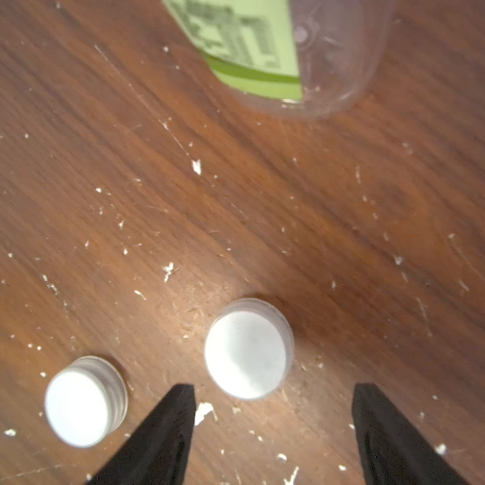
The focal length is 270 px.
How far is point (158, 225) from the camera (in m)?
0.138
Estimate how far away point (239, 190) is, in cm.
12.9
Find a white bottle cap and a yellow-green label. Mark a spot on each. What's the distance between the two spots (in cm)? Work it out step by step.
White bottle cap: pixel (249, 340), depth ~ 11.7 cm
Yellow-green label: pixel (239, 32), depth ~ 6.7 cm
Gap in the image plane ~ 8.8 cm
Depth gap = 11.7 - 6.7 = 5.0 cm
Distance = sqrt(gap in the image plane**2 + depth gap**2) = sqrt(8.8**2 + 5.0**2) = 10.1 cm
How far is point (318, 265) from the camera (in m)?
0.125
